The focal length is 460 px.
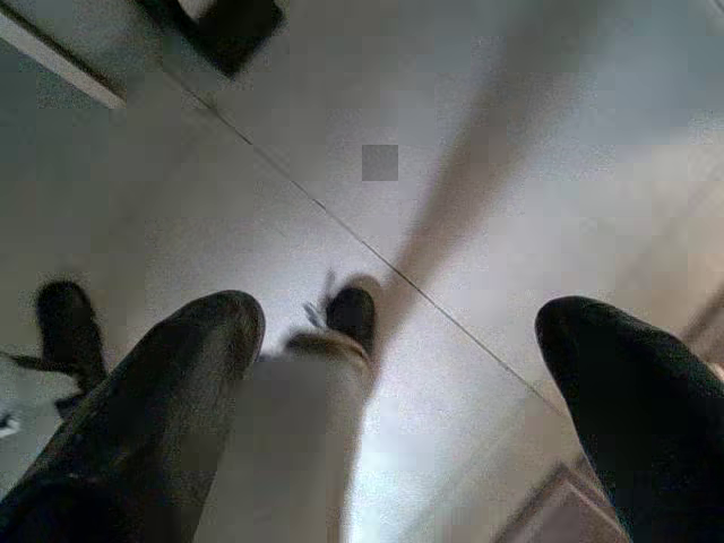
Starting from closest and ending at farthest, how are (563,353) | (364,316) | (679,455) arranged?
(679,455), (563,353), (364,316)

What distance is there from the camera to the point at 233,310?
9.1 centimetres

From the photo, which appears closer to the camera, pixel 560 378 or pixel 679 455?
pixel 679 455

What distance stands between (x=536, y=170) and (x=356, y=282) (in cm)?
28.6

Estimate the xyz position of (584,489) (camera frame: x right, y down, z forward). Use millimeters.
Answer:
(306, 305, 624)

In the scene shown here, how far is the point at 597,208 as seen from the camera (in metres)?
0.62

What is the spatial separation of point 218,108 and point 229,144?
5.1 cm

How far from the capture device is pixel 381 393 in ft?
2.05

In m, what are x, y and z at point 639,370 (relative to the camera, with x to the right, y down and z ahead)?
(0.043, 0.016, 0.071)

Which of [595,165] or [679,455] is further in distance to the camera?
[595,165]

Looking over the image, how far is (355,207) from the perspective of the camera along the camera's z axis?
620 millimetres

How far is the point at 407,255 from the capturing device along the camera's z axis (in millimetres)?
620

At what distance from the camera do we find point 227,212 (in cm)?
62.1

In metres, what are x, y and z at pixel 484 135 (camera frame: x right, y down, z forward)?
(0.167, -0.176, 0.616)

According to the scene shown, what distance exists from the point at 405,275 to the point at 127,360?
557 mm

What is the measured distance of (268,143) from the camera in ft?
2.03

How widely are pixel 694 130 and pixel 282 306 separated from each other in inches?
23.96

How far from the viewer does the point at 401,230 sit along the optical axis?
2.034ft

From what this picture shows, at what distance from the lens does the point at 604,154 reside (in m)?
0.62

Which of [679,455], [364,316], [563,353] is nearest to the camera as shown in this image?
[679,455]

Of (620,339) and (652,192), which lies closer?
(620,339)

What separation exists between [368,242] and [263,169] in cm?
17.3

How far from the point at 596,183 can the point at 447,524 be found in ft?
1.67
